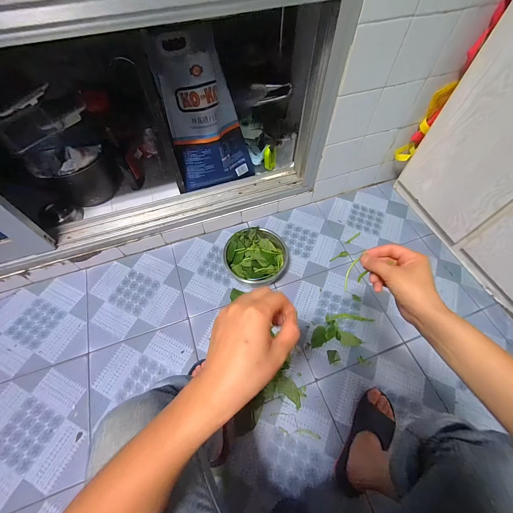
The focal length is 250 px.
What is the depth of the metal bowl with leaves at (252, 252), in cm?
84.4
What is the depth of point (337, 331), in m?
0.734
